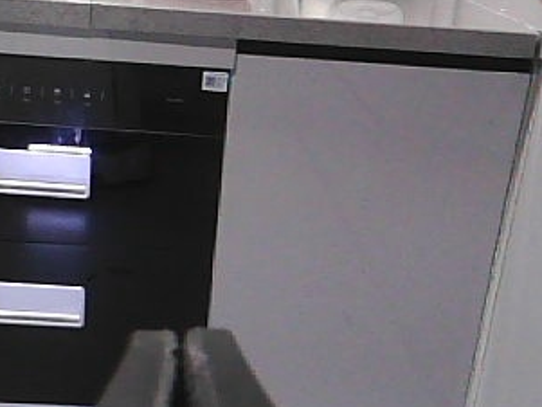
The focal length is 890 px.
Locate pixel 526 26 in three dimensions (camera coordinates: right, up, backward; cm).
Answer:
(40.2, 28.2, -145.9)

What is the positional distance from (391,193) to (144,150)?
408 millimetres

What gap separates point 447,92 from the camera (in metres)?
1.427

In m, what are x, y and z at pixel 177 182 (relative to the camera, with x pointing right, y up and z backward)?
(-0.152, 0.034, -1.445)

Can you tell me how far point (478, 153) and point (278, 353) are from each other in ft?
1.573

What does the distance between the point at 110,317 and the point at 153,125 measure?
0.355 metres

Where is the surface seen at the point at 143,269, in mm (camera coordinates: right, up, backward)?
(-215, -111, -1495)

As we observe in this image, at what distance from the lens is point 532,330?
55.70 inches

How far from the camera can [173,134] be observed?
1.414 metres

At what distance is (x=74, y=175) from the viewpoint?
142.2 cm

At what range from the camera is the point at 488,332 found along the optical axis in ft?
5.187

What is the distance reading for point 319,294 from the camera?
154.1cm

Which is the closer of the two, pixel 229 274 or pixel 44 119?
pixel 44 119

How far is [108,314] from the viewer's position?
59.84 inches

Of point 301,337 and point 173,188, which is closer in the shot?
point 173,188

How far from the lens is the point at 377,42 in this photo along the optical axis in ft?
4.521

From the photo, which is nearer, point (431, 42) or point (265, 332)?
point (431, 42)

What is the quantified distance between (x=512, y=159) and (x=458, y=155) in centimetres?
8.7

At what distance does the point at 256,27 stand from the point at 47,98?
34.4 centimetres

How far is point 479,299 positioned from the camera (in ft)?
5.160

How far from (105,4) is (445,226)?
661 millimetres
